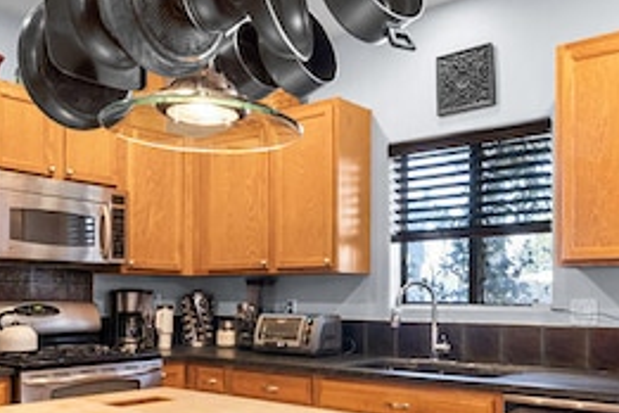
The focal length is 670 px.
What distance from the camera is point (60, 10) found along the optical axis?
1546 millimetres

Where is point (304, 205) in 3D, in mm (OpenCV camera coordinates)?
(-23, 10, 3778)

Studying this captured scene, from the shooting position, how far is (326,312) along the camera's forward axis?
4002 mm

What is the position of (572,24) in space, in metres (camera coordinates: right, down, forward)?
(1.24, -0.83, 3.29)

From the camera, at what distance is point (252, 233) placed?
4.00 metres

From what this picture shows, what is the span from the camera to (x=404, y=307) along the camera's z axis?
12.1 ft

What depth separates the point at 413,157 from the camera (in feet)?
12.5

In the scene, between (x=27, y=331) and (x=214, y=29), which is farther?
(x=27, y=331)

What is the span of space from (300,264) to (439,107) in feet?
3.70

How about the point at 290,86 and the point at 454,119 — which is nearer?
the point at 290,86

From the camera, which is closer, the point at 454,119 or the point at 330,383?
the point at 330,383

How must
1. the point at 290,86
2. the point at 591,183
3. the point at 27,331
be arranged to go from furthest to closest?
1. the point at 27,331
2. the point at 591,183
3. the point at 290,86

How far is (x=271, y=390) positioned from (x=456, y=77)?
1.89m

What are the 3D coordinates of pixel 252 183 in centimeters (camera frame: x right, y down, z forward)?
(-33, -11, 405)

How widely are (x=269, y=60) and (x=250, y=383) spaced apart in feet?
7.24

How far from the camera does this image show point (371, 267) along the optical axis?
3.83 metres

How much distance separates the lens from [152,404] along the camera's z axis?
6.50 ft

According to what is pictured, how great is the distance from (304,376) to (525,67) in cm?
186

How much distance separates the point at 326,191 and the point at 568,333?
1.45 m

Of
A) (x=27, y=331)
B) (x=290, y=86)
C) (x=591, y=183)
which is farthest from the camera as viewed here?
(x=27, y=331)

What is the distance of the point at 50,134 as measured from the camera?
3689 mm

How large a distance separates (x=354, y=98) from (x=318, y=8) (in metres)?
0.57

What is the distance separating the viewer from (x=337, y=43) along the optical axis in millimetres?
4269
